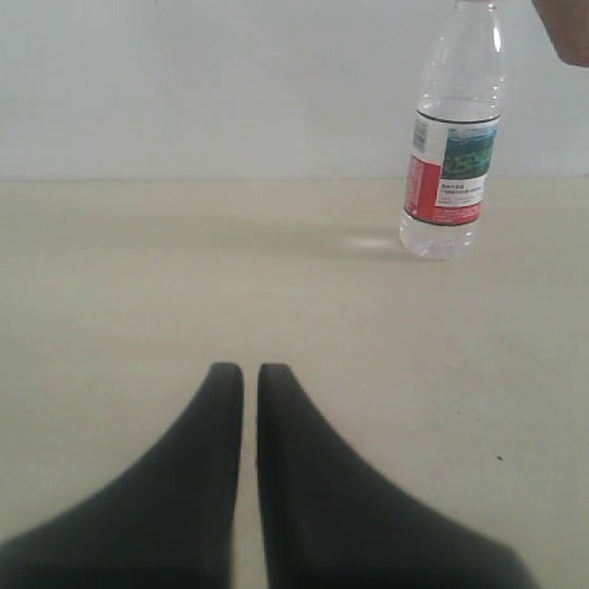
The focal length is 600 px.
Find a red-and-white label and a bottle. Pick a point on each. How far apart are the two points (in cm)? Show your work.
Red-and-white label: pixel (453, 152), depth ≈ 47.6 cm
Bottle: pixel (459, 109), depth ≈ 46.5 cm
Difference in the image plane ≈ 3.1 cm
Depth difference = 47.6 − 46.5 = 1.1 cm
Distance = √(difference in the image plane² + depth difference²) = √(3.1² + 1.1²) = 3.3 cm
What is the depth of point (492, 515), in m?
0.31
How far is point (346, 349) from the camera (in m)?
0.43
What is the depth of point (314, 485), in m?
0.07
